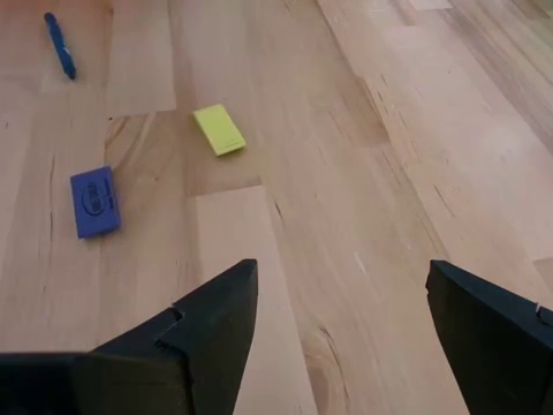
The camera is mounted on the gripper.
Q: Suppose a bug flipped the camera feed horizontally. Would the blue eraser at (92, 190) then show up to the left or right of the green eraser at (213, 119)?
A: right
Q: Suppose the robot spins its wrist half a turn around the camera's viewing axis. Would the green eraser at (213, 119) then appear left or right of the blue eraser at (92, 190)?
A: left
